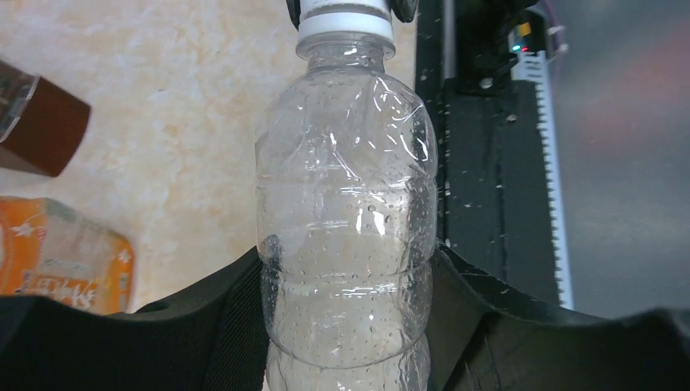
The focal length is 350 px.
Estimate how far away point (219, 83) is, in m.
0.42
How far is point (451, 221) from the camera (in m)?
0.38
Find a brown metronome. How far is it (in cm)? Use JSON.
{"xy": [44, 116], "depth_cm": 34.8}
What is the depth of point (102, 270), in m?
0.31
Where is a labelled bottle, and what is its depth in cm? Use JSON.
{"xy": [346, 146], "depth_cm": 9.4}
